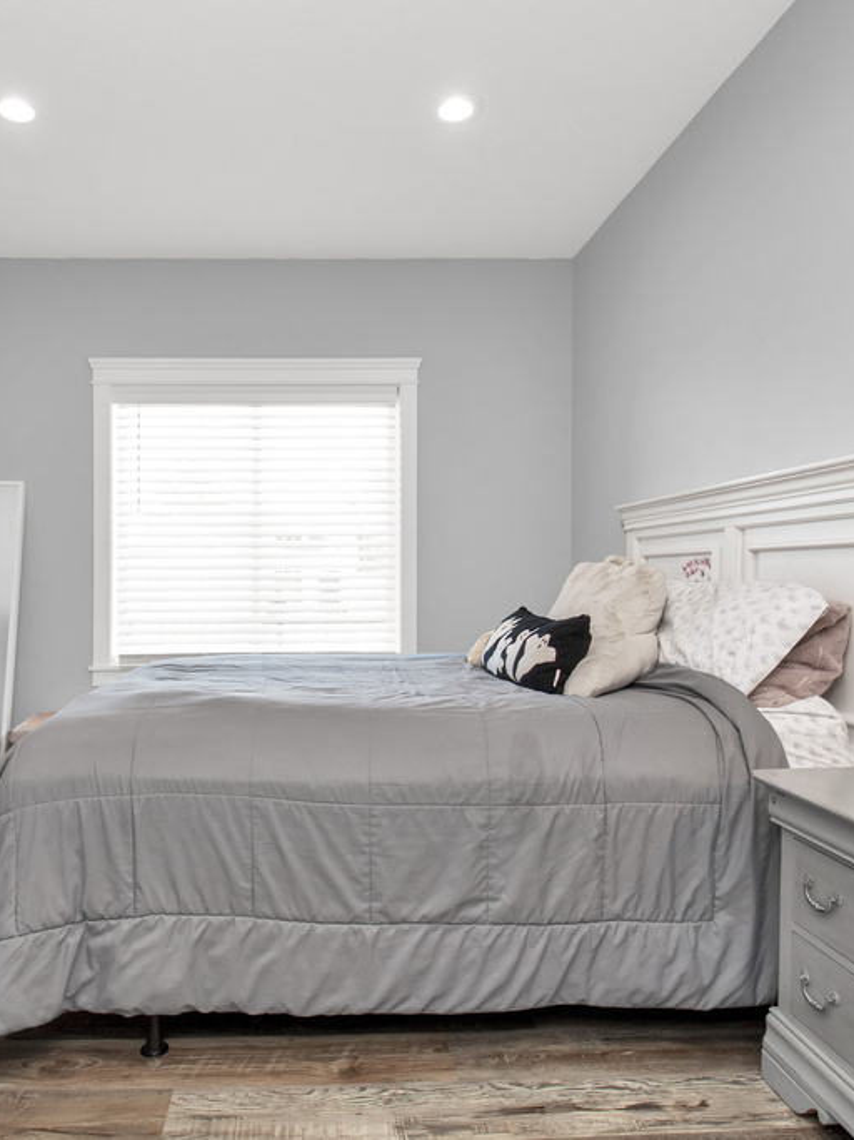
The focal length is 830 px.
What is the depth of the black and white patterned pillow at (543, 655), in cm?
225.4
